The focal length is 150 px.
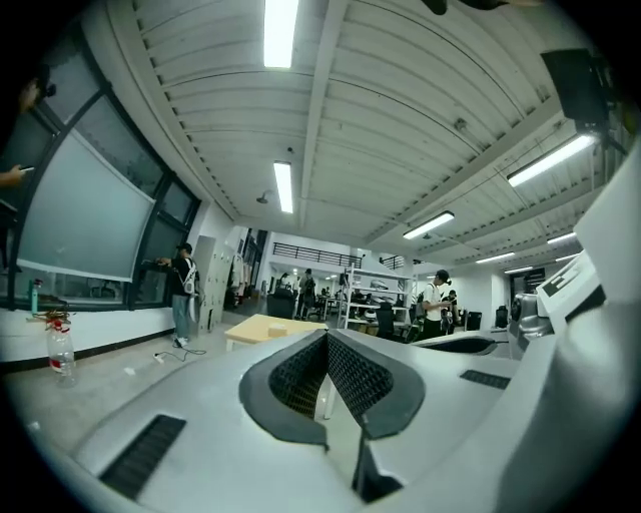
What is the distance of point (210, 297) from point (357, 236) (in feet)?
12.32

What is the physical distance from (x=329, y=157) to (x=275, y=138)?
27.46 inches

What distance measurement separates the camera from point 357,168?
6.107 ft

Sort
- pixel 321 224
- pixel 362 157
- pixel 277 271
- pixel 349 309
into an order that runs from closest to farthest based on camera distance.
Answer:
pixel 362 157, pixel 349 309, pixel 321 224, pixel 277 271

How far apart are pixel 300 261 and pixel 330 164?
3.66m

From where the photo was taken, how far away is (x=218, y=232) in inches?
119.96

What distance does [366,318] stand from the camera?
3362 millimetres

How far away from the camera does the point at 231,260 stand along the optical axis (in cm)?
316.0

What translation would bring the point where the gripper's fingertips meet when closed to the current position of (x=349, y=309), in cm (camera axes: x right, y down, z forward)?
(54.5, 113.7, 315.2)

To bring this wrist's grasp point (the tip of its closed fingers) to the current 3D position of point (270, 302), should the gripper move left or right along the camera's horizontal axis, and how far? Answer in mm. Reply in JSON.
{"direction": "left", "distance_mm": 882}

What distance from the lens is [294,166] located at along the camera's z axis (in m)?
1.96

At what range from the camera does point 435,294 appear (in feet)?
6.22

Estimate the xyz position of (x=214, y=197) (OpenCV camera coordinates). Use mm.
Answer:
(-2188, -1164, 2540)

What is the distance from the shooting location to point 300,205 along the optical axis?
2.73 meters

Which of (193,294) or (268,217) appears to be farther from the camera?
(268,217)

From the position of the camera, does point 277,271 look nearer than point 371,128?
No

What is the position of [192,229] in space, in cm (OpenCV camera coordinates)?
(-250.8, -49.8, 234.2)

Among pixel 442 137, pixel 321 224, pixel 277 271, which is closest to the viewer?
pixel 442 137

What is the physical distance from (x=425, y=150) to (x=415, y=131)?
29.3 centimetres

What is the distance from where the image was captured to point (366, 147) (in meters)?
1.51

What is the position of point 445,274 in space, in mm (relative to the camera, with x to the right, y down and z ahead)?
(1762, 264, 1864)

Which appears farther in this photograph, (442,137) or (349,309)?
(349,309)

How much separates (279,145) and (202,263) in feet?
7.54

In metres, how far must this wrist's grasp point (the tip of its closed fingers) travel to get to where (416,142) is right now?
2.01

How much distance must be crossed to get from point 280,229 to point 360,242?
2.20m

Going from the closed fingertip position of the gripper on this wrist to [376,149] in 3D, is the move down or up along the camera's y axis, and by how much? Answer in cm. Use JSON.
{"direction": "up", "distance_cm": 129.3}

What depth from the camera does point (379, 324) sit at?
9.123 ft
